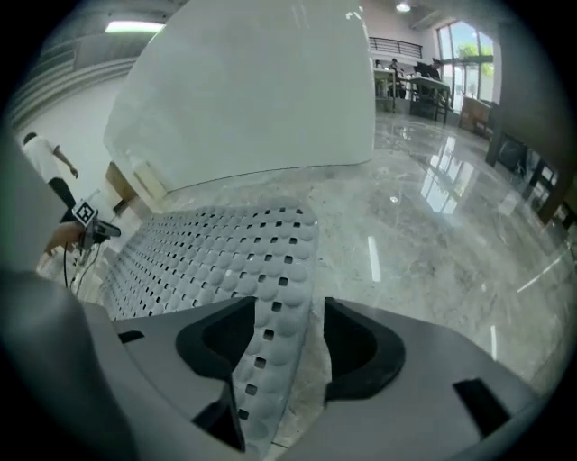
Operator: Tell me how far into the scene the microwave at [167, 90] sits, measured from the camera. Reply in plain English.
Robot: I'd need a view that shows the microwave, and this one doesn't.
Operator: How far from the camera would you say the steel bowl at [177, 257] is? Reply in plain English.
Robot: The camera can't see the steel bowl from here.
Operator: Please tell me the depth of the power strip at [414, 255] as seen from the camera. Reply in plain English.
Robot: The camera can't see the power strip from here.
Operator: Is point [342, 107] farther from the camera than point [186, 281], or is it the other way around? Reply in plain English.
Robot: Ranking point [342, 107] and point [186, 281] by depth, the farther comes out as point [342, 107].
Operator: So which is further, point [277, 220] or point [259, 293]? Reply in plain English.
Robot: As for point [277, 220] and point [259, 293], the farther away is point [277, 220].
